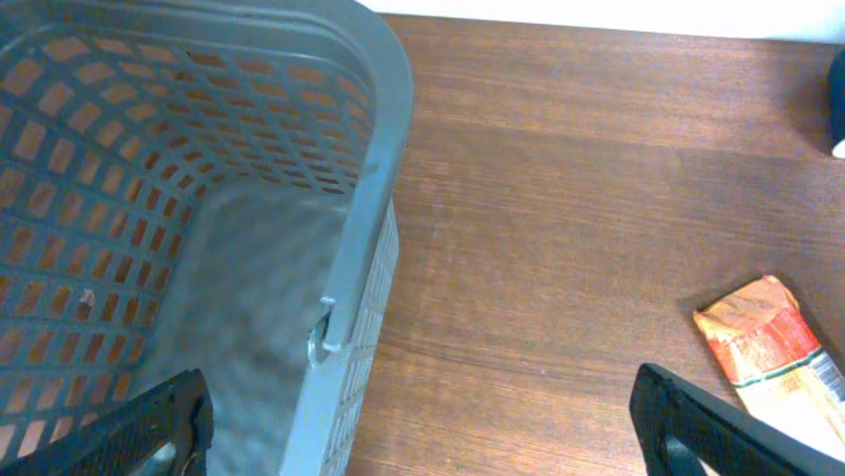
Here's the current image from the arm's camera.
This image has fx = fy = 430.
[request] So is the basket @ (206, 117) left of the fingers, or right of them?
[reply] left
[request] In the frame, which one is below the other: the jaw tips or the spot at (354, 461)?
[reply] the spot at (354, 461)
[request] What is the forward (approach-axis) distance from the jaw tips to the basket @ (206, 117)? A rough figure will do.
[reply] 29 centimeters
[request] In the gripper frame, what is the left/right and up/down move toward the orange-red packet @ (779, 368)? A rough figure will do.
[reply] 32 centimeters to the right / 20 centimeters down
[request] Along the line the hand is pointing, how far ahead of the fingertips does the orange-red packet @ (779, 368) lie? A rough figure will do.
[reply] 22 centimeters
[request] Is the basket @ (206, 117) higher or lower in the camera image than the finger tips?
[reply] higher
